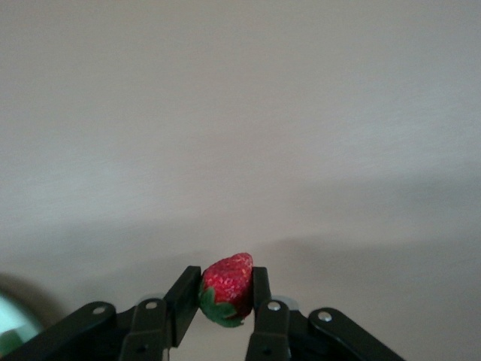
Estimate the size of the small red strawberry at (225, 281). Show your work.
True size ~ 3.2 cm
Edges: (225, 326), (226, 258)
Size in pixels = sqrt((226 - 225)**2 + (326 - 258)**2) = 68 px
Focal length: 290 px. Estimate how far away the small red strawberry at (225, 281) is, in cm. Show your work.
Depth = focal length * true size / size in pixels = 290 * 3.2 / 68 = 13.6 cm
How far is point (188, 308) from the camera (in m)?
0.136
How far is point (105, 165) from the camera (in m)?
0.250
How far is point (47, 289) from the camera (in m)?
0.250
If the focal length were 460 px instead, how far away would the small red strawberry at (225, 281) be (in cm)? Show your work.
Depth = focal length * true size / size in pixels = 460 * 3.2 / 68 = 21.6 cm
